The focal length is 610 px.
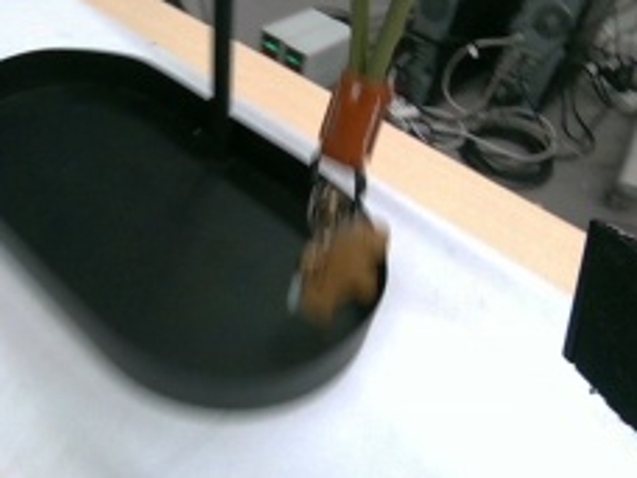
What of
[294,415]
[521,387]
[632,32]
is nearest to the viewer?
[294,415]

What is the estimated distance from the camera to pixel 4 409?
0.799ft

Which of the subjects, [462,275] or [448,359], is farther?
[462,275]

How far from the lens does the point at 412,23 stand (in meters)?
1.61

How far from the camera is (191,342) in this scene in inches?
11.14

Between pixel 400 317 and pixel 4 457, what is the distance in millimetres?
196

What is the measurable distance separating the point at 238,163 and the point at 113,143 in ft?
0.27

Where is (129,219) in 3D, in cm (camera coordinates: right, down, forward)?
(-10.6, -1.1, 33.0)

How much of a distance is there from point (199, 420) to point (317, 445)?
0.167 feet

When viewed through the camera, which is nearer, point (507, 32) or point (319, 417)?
point (319, 417)

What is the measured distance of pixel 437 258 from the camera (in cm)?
35.4

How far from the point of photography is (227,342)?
0.29 meters

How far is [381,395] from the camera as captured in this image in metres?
0.29

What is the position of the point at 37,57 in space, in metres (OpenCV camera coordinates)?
(-0.190, -0.124, 0.384)

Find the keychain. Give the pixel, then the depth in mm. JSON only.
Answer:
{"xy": [345, 252], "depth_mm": 276}

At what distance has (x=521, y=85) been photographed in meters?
1.66

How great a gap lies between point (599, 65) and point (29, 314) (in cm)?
191.5

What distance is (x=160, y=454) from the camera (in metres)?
0.25
